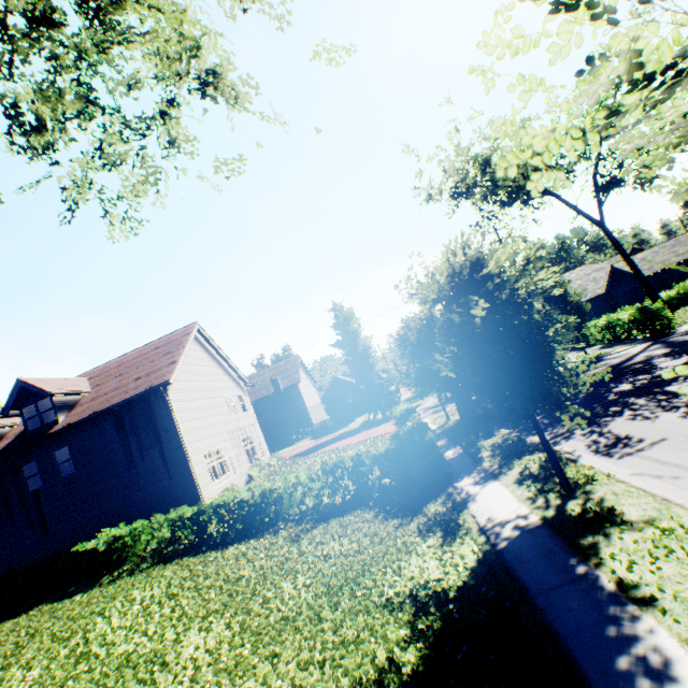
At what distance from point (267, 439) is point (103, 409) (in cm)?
2891

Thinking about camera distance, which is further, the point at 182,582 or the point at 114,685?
the point at 182,582

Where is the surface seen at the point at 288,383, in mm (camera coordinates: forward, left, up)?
(46094, 7418, -5258)

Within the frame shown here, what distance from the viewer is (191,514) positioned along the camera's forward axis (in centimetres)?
1331

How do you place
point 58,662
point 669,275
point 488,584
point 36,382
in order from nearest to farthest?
point 488,584 → point 58,662 → point 36,382 → point 669,275

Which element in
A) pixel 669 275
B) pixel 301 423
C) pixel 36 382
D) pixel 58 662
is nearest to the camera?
pixel 58 662

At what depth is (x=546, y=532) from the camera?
22.0 feet

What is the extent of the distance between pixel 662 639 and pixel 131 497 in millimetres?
20532

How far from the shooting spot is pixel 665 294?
93.2ft

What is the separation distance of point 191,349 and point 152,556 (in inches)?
481

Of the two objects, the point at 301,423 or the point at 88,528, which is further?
the point at 301,423

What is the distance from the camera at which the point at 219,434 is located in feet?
69.8

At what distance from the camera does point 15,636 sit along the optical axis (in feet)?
31.6

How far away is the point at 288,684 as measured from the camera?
520 centimetres

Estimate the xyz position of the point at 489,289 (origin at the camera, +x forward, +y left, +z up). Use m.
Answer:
(7.57, -3.21, 1.19)

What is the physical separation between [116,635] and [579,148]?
12.0 m

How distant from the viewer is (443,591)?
619cm

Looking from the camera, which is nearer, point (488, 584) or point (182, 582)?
point (488, 584)

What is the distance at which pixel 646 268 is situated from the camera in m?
32.4

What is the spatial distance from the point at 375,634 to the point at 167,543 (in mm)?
11784

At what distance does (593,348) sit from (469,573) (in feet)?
84.2

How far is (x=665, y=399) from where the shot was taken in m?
10.9

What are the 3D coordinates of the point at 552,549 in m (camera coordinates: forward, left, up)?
(6.16, -3.72, -3.68)
